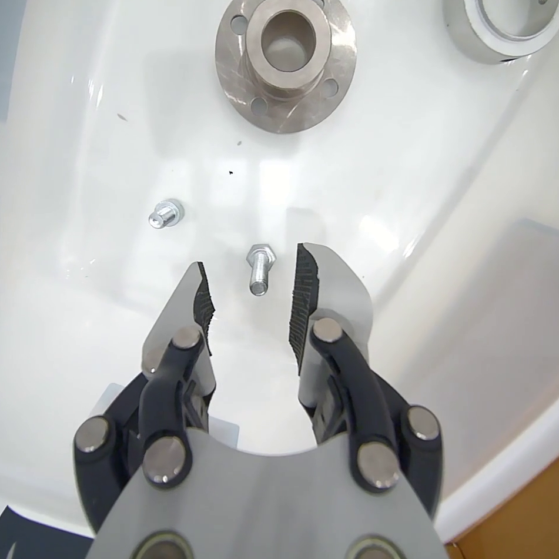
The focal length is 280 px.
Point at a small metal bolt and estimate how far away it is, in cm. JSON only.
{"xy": [167, 213], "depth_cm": 13.2}
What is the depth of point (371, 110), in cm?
12.3
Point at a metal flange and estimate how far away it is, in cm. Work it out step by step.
Location: (285, 36)
Edges: (215, 61), (355, 45)
Size in pixels = sqrt((355 - 215)**2 + (61 - 45)**2) = 141 px
Actual size ~ 5.5 cm
Depth = focal length * actual size / size in pixels = 280 * 5.5 / 141 = 10.9 cm
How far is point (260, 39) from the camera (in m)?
0.09
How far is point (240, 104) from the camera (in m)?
0.11
